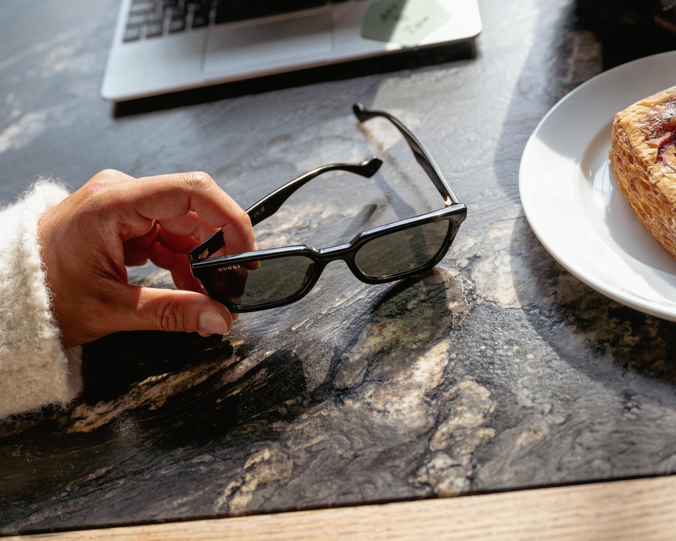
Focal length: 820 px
Query: How far do you reckon the sunglasses located at <309, 261> is from the sunglasses temple arm located at <280, 198> (centimetres)?
Result: 6.3 centimeters
Query: Tell me the distance between the camera and the sunglasses lens located at <260, 280>. (Unit: centimetres)
Result: 40.0 centimeters
Query: Give an estimate of the overall length of the sunglasses lens located at <260, 280>. (Unit: centimetres)
Result: 5.2 centimeters
Query: What is the maximum extent of the sunglasses located at <309, 261> (centimetres)?
Result: 13.1 centimeters
Query: In the real world, how long is the black sunglasses frame located at <344, 249> (centimetres)?
Result: 13.4 centimeters
Query: How far is the sunglasses located at <309, 261> from where the picture was taken (centimetres)?
Result: 40.0 centimeters
Query: What's the camera's distance to the black sunglasses frame located at <344, 249> (centimetres)?
Result: 39.6 centimeters
